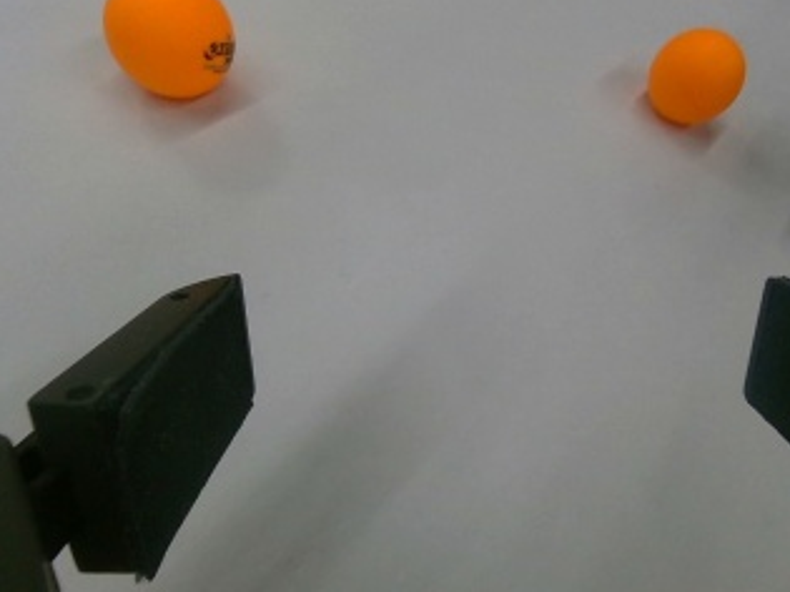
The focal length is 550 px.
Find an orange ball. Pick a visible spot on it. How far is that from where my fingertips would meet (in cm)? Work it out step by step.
Where the fingertips would meet: at (490, 300), depth ~ 11.2 cm
Orange ball: at (169, 33), depth ~ 17.0 cm
Forward = object depth - fingertip depth = 17.0 - 11.2 = 5.8 cm
Right of the fingertips ~ -9.6 cm
Down from the fingertips ~ -8.3 cm
Total distance = sqrt(forward**2 + right**2 + down**2) = sqrt(5.8**2 + (-9.6)**2 + (-8.3)**2) = 14.0 cm
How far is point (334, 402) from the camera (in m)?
0.153
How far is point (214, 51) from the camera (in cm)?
17.9
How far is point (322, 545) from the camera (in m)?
0.134
